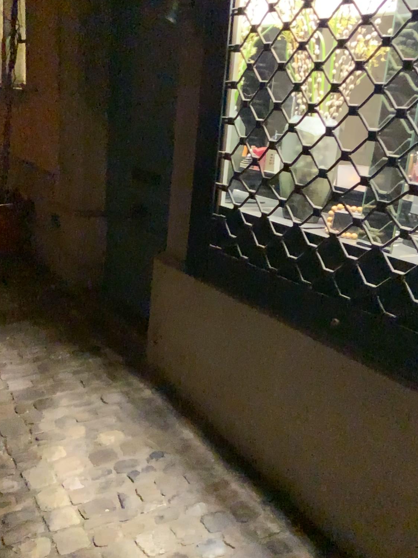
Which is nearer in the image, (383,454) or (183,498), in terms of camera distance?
(383,454)

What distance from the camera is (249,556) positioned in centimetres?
173

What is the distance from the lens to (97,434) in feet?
7.31

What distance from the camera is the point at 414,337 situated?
158 cm

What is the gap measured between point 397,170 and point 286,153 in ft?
1.48

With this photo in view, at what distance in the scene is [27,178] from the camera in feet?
13.1

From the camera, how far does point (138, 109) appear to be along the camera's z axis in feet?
10.2

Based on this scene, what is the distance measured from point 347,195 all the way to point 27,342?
1791 mm

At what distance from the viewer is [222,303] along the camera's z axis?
7.50 ft

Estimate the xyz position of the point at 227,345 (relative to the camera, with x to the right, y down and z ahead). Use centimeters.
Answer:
(7, 26, 227)

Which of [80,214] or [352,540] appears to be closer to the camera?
[352,540]

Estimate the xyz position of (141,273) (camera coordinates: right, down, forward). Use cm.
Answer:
(-36, -3, 315)

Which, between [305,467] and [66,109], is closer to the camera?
[305,467]

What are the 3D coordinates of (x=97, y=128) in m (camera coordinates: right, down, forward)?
(-0.64, -0.86, 3.39)

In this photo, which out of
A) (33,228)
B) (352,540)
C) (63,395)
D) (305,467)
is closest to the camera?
(352,540)

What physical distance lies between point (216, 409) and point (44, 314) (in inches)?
50.6

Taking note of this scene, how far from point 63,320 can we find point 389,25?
2173mm

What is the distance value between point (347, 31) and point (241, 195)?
0.69 meters

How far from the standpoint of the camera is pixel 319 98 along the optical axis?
1810mm

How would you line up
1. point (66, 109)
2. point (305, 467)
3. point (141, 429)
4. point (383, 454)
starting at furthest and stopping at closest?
point (66, 109), point (141, 429), point (305, 467), point (383, 454)

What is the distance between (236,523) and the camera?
1858mm

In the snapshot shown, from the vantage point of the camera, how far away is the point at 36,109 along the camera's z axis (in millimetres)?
3844

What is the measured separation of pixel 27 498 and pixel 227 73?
160cm
